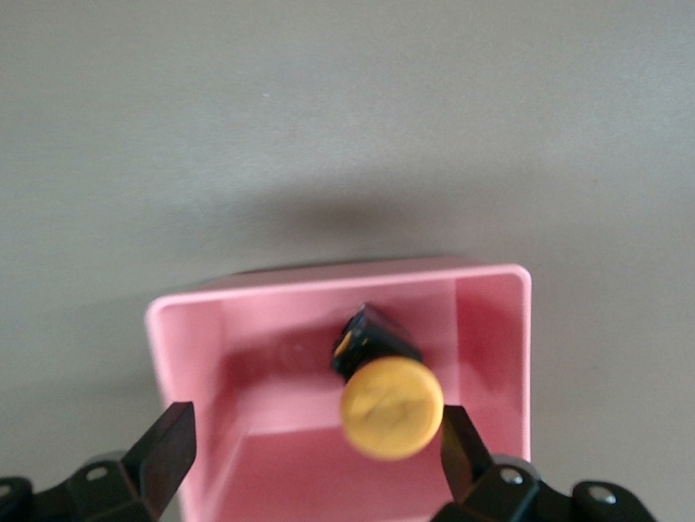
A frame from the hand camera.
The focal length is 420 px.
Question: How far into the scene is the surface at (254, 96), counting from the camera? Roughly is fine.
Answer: 21 cm from the camera.

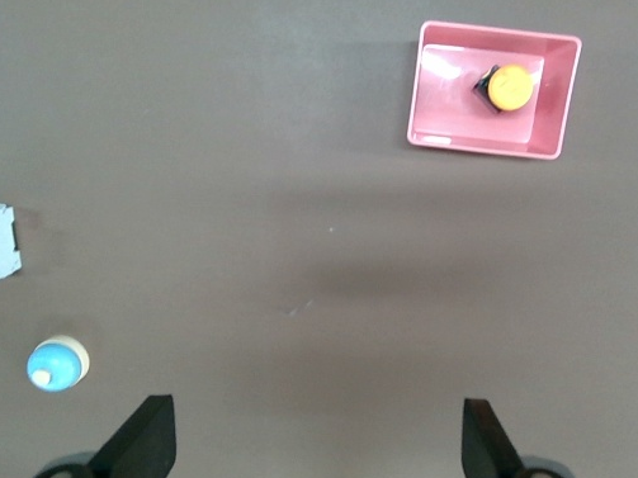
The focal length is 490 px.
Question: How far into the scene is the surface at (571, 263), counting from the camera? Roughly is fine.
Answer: 53 cm from the camera.

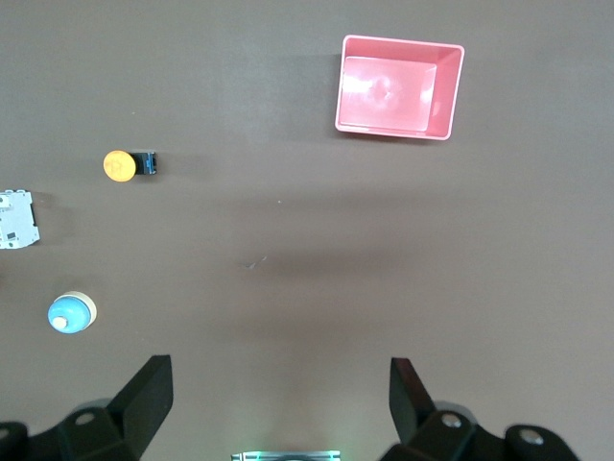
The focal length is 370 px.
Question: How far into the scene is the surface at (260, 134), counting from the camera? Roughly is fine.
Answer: 52 cm from the camera.

